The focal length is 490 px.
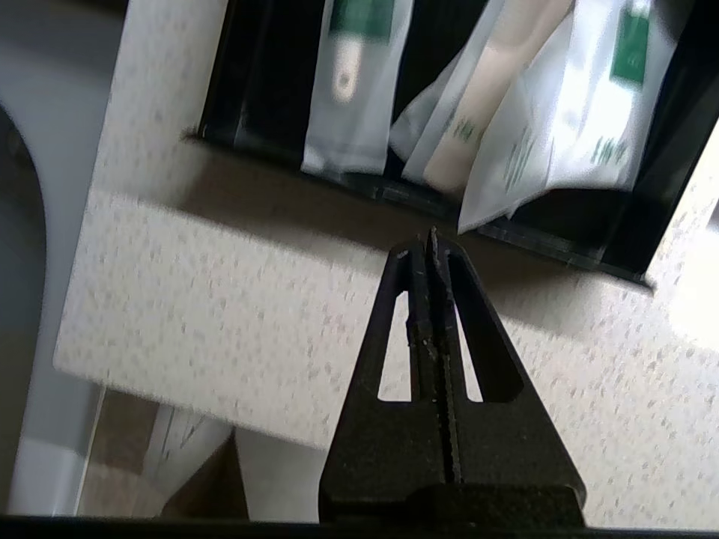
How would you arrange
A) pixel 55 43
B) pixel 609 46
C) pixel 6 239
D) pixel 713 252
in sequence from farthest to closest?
1. pixel 6 239
2. pixel 55 43
3. pixel 713 252
4. pixel 609 46

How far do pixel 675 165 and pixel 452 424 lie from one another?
0.636 ft

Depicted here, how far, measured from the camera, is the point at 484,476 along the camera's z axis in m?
0.068

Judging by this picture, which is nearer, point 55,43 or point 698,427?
point 698,427

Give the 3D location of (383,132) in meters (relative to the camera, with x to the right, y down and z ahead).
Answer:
(0.012, -0.065, 0.232)

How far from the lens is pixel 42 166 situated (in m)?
0.491

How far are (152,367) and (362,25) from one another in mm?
208

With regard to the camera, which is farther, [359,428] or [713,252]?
[713,252]

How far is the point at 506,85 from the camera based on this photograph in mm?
212

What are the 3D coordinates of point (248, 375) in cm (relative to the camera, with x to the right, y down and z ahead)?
(-6.1, 5.9, 27.4)

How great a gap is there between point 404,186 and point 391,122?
0.102 ft

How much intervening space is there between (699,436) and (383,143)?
24.8 centimetres

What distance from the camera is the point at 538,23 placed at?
0.201m

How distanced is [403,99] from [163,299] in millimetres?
163

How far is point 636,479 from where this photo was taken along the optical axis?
277 mm

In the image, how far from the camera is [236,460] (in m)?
1.291

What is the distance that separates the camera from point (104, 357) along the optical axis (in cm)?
27.6

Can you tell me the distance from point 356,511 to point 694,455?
297 millimetres

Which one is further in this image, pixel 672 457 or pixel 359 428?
pixel 672 457

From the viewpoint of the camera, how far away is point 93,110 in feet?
1.571

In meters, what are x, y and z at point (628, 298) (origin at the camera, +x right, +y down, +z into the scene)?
(0.148, 0.016, 0.259)

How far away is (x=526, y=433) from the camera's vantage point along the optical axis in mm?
74

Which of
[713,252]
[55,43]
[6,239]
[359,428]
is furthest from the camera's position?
[6,239]
